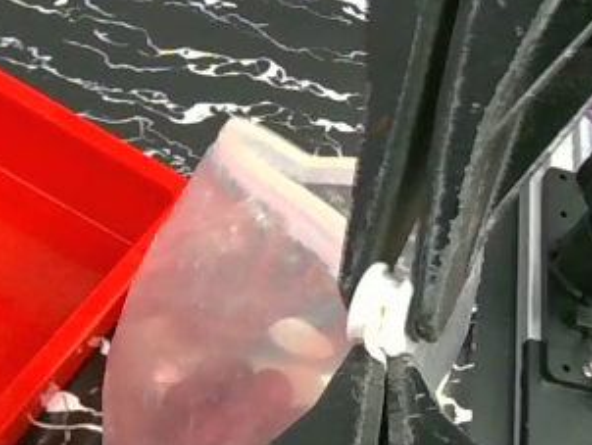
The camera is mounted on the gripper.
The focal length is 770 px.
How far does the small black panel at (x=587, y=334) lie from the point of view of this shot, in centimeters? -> 54.2 centimeters.
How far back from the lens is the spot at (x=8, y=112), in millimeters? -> 495 millimeters.
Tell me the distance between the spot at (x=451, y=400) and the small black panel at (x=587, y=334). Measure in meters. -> 0.122 meters.
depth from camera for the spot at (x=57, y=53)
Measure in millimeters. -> 616 millimeters.
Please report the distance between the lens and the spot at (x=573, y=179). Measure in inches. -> 24.6 inches.
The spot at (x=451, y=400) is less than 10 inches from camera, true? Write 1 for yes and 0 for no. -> 0
